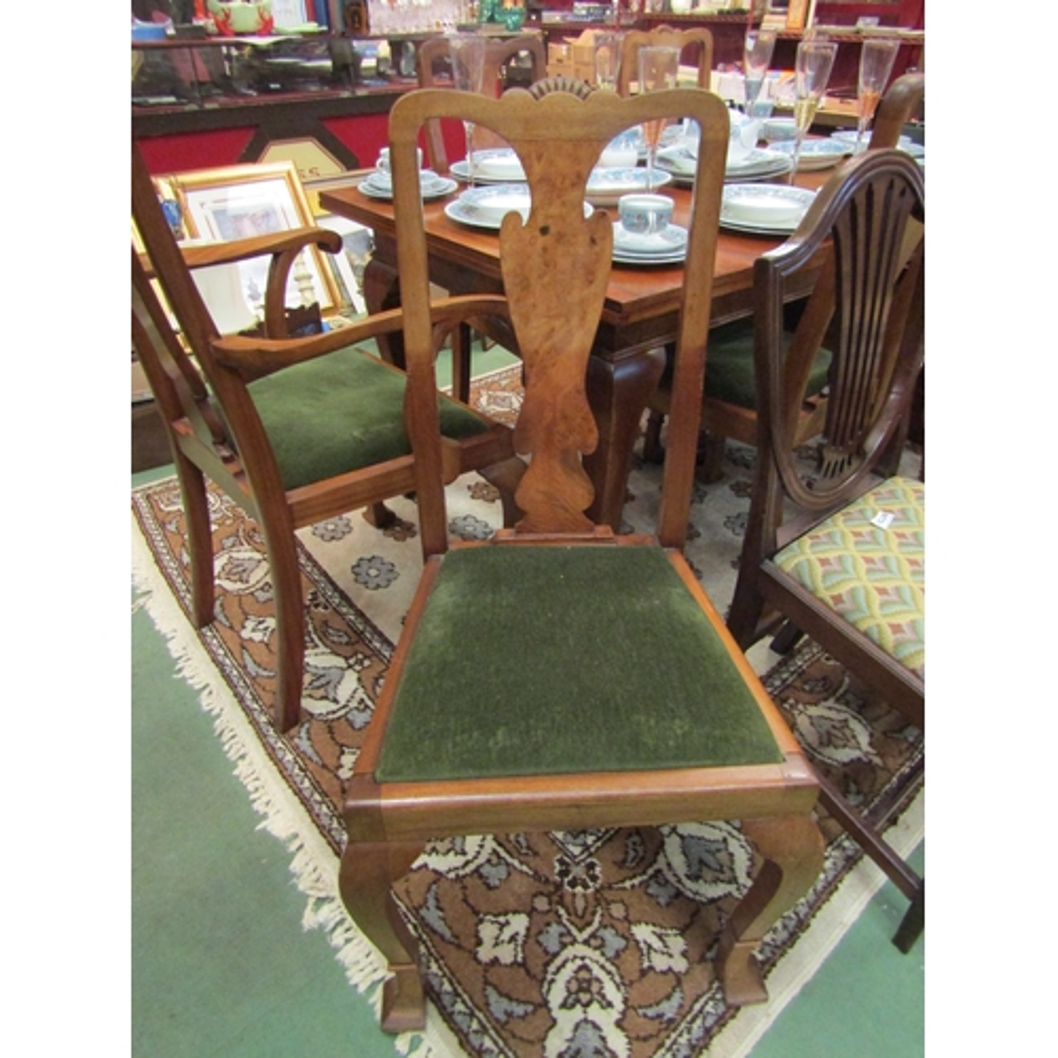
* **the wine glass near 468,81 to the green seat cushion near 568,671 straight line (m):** 1.14
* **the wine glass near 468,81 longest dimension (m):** 0.26
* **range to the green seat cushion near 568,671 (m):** 0.96
